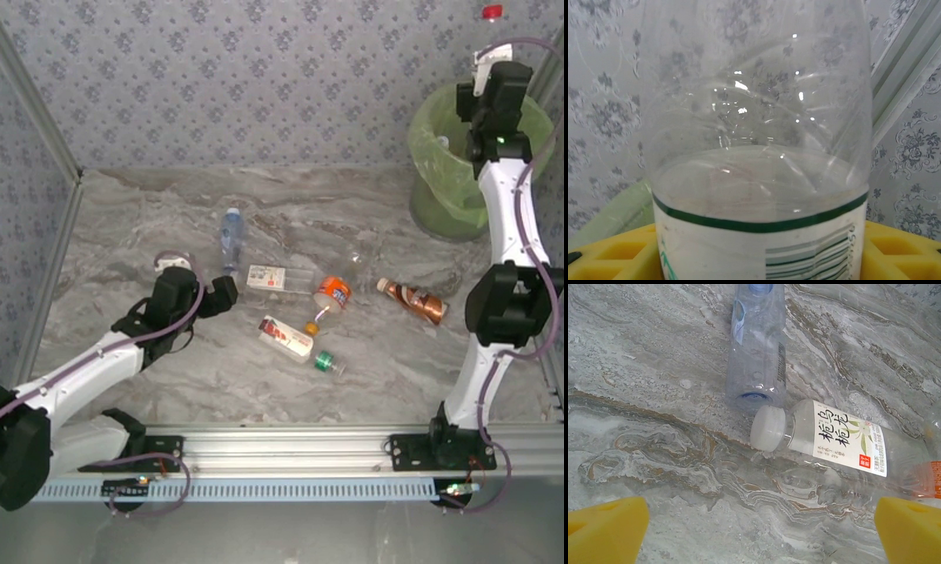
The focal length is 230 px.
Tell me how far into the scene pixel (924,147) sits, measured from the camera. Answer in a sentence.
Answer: Pixel (924,147) has a depth from the camera of 0.254 meters.
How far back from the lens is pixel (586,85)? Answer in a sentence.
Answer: The distance between the lens and pixel (586,85) is 0.218 meters.
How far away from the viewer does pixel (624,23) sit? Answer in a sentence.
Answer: Pixel (624,23) appears at a camera distance of 0.193 meters.
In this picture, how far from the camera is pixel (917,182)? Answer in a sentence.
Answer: In camera coordinates, pixel (917,182) has a depth of 0.258 meters.
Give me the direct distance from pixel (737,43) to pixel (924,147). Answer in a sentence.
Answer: The vector from pixel (737,43) to pixel (924,147) has a length of 0.264 meters.
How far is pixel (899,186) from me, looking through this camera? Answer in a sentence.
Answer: The depth of pixel (899,186) is 0.279 meters.
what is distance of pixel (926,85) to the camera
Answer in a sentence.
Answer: The distance between the camera and pixel (926,85) comes out to 0.255 meters.
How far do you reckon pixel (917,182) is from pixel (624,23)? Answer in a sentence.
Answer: As the crow flies, pixel (917,182) to pixel (624,23) is 0.340 meters.
